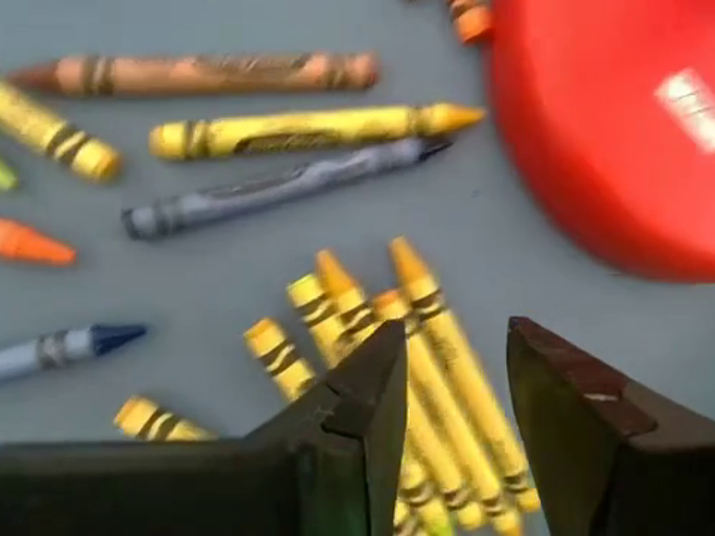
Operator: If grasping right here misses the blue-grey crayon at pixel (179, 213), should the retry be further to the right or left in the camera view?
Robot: Left
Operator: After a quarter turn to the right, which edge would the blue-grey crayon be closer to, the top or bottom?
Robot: Top
